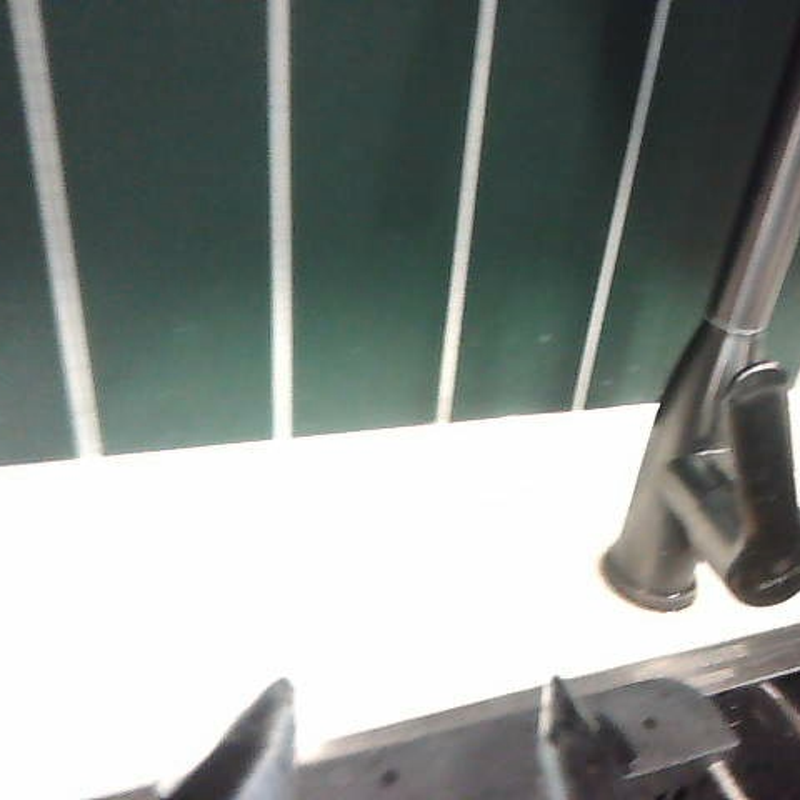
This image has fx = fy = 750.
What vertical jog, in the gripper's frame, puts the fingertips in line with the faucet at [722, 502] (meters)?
0.103 meters down
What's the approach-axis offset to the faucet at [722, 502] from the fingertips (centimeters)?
about 18.3 centimeters
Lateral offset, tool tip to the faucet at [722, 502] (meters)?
0.099 meters to the right
